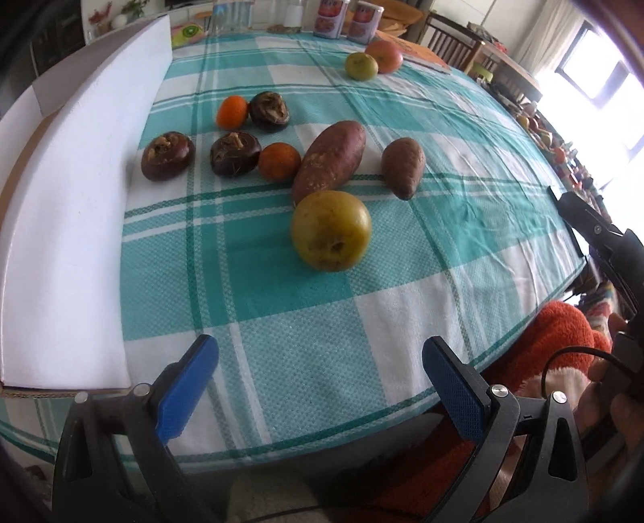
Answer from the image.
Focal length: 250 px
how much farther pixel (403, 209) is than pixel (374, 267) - 1.2 inches.
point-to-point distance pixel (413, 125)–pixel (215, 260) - 11.2 inches.
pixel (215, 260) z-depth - 5.9 inches.
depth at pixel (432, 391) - 5.6 inches.
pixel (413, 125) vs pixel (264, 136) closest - Pixel (264, 136).
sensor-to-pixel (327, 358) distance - 5.5 inches.
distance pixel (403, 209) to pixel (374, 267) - 2.6 inches.
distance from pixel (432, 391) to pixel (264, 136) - 9.8 inches.
